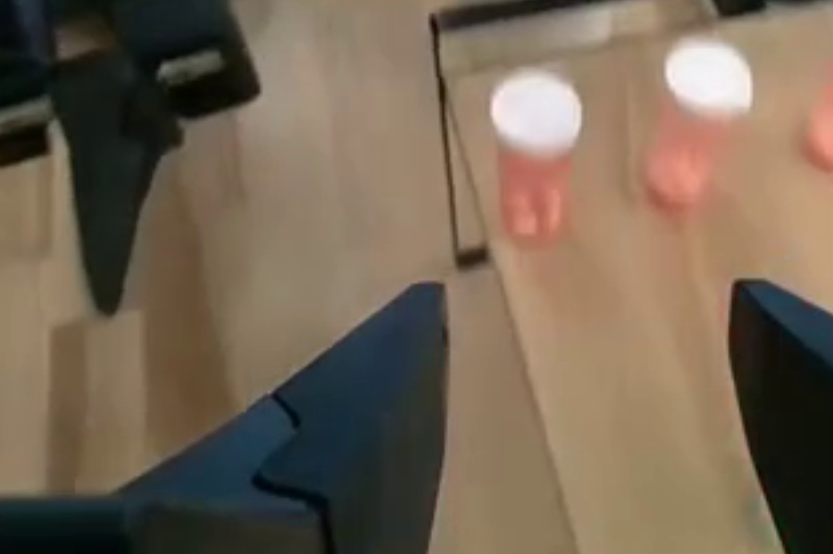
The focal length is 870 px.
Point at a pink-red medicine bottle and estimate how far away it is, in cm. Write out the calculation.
Location: (537, 103)
Edge pixels: (499, 156), (571, 156)
Size in pixels = 571 - 499 = 72 px
Real size: about 2.1 cm
Distance from the camera = focal length * real size / size in pixels = 870 * 2.1 / 72 = 25.4 cm
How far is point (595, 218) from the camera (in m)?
0.300
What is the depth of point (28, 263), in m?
0.444
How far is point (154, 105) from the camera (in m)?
0.304
